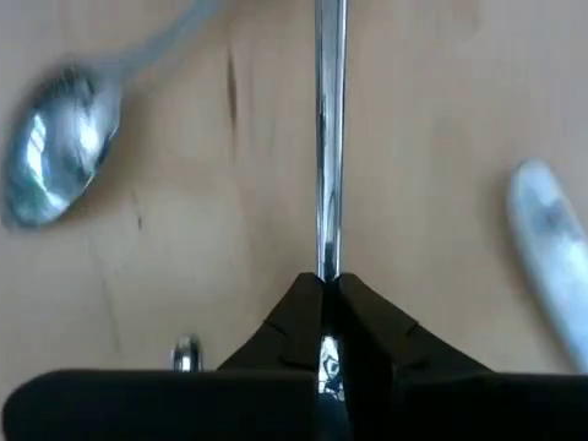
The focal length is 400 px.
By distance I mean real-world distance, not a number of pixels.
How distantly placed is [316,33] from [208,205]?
71 millimetres

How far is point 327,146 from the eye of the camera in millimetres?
139

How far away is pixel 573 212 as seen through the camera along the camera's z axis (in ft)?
0.488

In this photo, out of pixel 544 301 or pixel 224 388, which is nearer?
pixel 224 388

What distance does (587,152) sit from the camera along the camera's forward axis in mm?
150

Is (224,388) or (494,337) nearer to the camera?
(224,388)

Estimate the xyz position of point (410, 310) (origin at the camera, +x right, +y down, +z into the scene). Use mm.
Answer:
(41, 32, 141)

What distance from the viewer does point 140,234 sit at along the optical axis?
0.432ft

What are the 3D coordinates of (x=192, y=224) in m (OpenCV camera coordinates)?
(-0.034, 0.001, 0.134)

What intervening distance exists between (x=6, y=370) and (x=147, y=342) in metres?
0.047

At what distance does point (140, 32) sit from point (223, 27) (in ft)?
0.094

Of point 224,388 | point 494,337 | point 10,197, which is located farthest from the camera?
point 494,337

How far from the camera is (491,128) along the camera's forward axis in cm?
14.6

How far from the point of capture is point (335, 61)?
14.1 cm

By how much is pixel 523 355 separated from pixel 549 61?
0.355ft

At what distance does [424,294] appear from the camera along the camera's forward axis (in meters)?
0.142

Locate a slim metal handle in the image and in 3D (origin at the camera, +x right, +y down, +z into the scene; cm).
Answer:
(327, 136), at (1.2, -2.9, 13.9)

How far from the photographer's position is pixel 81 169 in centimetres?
12.0

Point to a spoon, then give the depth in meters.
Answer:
[56,137], 0.119 meters
